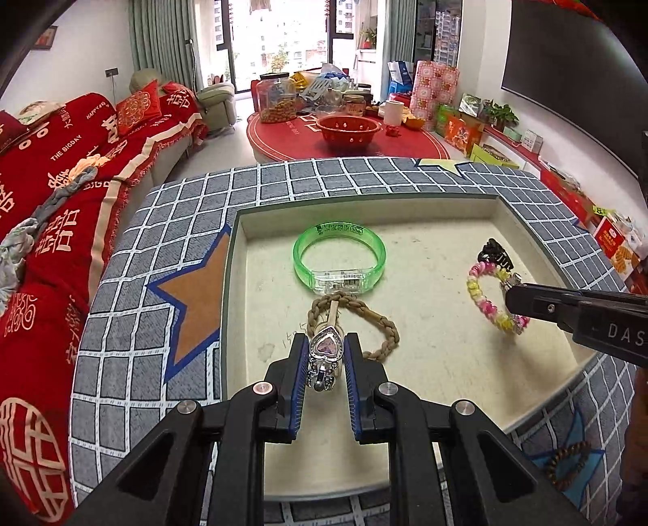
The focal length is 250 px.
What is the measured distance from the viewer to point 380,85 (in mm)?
2550

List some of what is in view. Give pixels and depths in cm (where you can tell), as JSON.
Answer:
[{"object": "tray", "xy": [365, 204], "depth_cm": 22.2}, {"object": "heart-faced watch", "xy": [324, 352], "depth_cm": 12.6}, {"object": "counter", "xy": [122, 324], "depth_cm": 16.7}, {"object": "brown bead bracelet", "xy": [567, 461]}, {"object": "green bangle", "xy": [339, 259]}]

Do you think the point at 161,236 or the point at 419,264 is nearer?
the point at 419,264

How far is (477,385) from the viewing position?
13.7cm

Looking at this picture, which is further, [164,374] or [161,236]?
[161,236]

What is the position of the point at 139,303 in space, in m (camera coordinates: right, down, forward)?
(-0.173, 0.024, 0.183)

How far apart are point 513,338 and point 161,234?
370mm

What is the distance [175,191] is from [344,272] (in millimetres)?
286

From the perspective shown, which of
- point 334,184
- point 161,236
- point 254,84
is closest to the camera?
point 161,236

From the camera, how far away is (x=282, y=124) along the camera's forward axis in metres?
0.83

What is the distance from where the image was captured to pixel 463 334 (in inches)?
6.42

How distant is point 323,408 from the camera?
0.14 metres

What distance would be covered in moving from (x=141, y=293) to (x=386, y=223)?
24.9cm

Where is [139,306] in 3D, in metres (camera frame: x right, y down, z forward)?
(-0.171, 0.027, 0.181)

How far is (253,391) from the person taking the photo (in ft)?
0.25

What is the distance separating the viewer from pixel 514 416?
11.9 centimetres

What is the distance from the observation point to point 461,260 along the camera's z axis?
0.21 meters

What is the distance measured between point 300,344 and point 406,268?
128mm
